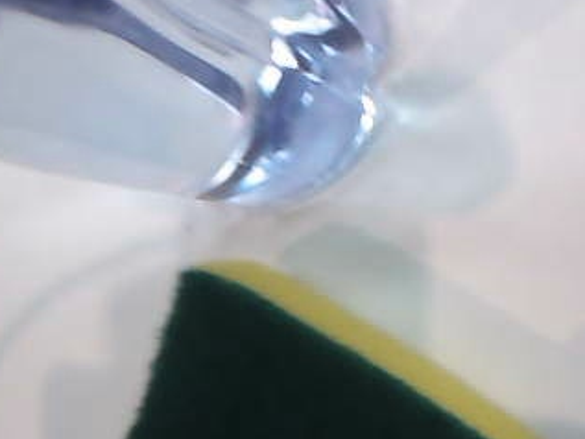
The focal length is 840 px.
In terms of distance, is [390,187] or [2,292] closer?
[390,187]

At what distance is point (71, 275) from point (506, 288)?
109mm

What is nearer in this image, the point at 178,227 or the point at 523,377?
the point at 523,377

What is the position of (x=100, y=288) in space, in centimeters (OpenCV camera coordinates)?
(-4.7, 1.7, 20.7)

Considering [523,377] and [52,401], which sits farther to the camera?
[52,401]

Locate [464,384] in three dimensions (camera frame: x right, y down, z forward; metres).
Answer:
(0.034, 0.033, 0.164)

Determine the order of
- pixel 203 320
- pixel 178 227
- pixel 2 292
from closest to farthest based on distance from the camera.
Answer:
pixel 203 320, pixel 178 227, pixel 2 292

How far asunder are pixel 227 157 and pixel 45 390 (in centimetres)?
10.0

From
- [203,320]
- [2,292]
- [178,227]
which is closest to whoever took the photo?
[203,320]

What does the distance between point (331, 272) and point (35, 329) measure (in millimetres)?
85

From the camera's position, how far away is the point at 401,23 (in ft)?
0.57

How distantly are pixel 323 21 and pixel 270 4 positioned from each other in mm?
18

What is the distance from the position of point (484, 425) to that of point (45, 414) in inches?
4.50

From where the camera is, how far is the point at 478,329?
0.536 ft

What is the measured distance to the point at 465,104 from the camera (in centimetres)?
16.7

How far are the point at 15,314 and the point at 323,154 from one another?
102 mm

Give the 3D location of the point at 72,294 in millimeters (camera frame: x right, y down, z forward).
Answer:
(-55, 19, 211)

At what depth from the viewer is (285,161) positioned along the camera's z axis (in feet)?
0.53

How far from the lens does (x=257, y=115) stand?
14.1 centimetres

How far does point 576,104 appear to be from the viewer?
0.517 feet

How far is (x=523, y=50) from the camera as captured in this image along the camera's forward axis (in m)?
0.16

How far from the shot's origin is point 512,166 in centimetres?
16.2

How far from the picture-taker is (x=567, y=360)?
0.15 metres
